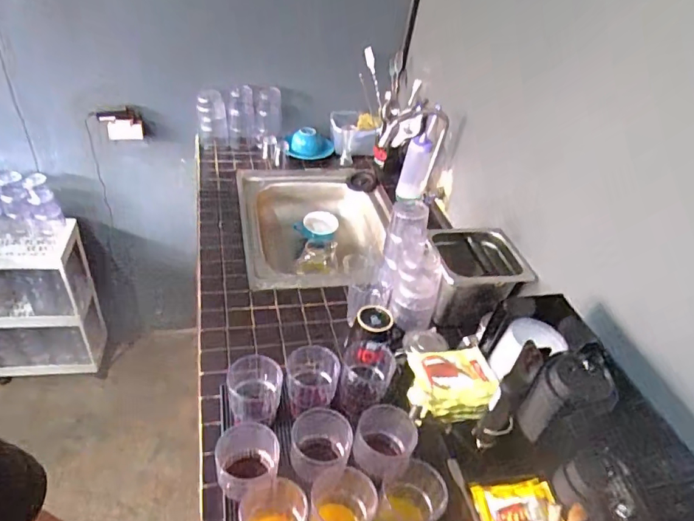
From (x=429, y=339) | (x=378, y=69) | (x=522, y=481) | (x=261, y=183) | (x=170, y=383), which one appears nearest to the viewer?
(x=522, y=481)

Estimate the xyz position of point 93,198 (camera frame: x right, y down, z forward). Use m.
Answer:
(-0.884, -0.218, 1.653)

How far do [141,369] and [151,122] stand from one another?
963 mm

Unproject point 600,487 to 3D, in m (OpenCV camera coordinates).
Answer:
(0.313, 0.283, 0.609)

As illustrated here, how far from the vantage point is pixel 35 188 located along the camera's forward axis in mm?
1457

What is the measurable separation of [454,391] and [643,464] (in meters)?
0.236

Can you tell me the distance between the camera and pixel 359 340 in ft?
2.751

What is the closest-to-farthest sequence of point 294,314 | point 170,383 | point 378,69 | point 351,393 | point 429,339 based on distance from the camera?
point 351,393
point 429,339
point 294,314
point 378,69
point 170,383

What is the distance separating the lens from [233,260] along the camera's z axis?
43.66 inches

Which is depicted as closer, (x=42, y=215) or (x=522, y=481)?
(x=522, y=481)

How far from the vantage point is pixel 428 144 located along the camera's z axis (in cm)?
128.4

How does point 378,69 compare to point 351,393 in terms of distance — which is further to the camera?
point 378,69

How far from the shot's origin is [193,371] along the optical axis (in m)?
1.923

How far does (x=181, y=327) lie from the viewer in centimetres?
202.2

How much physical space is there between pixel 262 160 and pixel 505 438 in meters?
1.111

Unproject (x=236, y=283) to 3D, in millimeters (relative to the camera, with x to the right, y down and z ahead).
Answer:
(-241, 50, 1043)

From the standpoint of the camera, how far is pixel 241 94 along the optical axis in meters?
1.457

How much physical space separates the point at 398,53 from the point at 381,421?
1217 mm

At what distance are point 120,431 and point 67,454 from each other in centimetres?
18.5

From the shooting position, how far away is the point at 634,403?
609 millimetres

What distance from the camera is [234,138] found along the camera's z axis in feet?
5.174

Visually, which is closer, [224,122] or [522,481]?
[522,481]

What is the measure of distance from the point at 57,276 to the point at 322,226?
898mm
